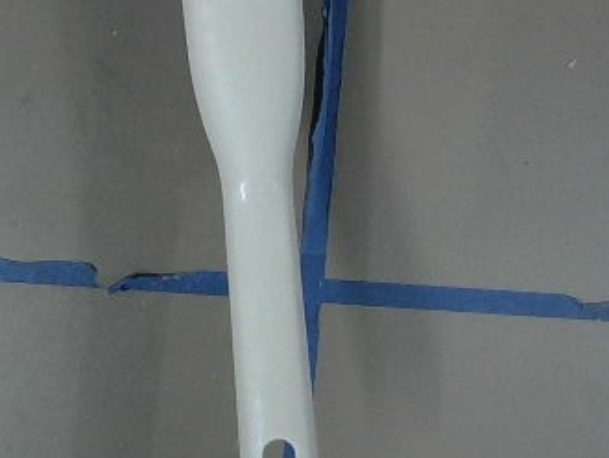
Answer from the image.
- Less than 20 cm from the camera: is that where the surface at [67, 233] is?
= no
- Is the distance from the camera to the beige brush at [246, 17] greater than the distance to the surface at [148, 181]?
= no
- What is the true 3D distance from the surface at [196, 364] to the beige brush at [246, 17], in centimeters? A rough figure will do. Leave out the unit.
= 15
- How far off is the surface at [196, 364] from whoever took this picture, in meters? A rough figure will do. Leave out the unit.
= 0.34
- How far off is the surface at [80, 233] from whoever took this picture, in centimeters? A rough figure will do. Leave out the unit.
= 33
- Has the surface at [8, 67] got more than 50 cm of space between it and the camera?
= no
